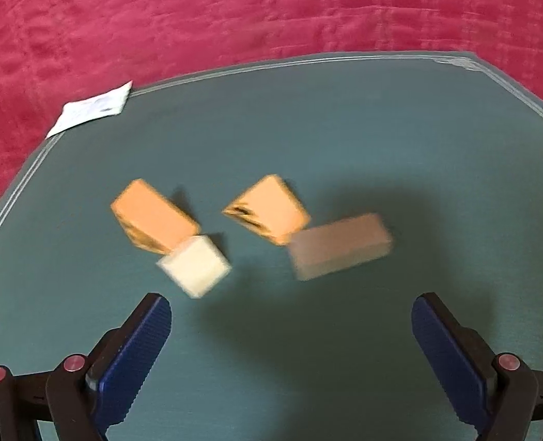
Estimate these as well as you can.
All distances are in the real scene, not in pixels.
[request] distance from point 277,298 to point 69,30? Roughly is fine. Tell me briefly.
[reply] ~60 cm
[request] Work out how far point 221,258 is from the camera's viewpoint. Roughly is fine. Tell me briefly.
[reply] Estimated at 21 cm.
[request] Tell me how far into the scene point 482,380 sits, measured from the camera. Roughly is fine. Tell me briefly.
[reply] That's 6 cm.
